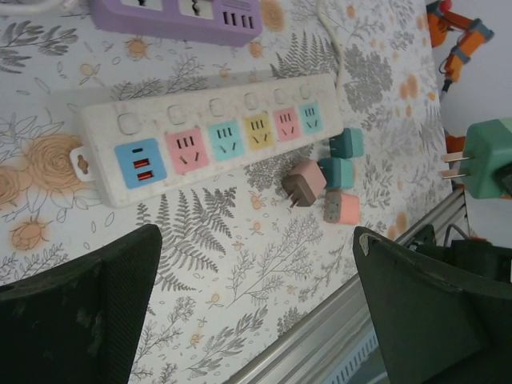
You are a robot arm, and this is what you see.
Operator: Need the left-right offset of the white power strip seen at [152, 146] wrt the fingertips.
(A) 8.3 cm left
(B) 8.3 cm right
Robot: (A) 8.3 cm left
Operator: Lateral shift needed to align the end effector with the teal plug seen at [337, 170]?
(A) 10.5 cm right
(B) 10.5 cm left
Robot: (A) 10.5 cm right
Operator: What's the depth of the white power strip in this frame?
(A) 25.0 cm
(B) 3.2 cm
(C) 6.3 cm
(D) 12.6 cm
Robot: (A) 25.0 cm
